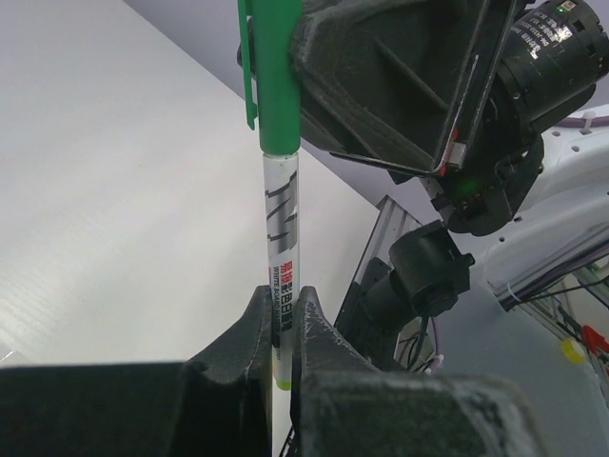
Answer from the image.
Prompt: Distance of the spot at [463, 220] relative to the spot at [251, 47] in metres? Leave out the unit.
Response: 0.223

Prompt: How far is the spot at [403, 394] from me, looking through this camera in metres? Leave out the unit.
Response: 0.035

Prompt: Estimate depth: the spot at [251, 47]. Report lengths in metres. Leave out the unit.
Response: 0.087

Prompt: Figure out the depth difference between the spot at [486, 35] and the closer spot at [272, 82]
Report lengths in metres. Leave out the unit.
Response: 0.059

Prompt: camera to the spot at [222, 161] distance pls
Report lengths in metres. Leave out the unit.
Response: 0.524

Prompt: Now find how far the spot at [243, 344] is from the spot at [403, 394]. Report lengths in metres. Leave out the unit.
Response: 0.063

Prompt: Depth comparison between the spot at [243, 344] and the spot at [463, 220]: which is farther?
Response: spot at [463, 220]

